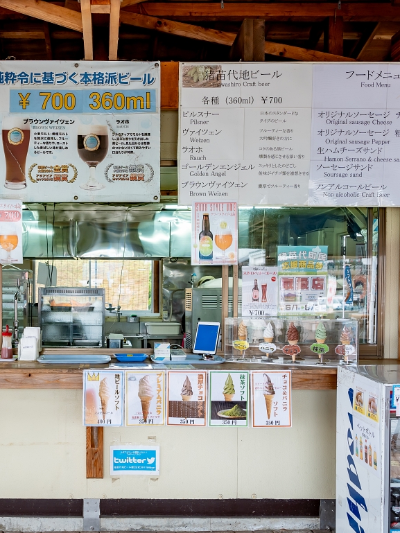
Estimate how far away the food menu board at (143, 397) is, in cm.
316.2
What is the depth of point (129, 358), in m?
3.490
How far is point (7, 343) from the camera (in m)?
3.479
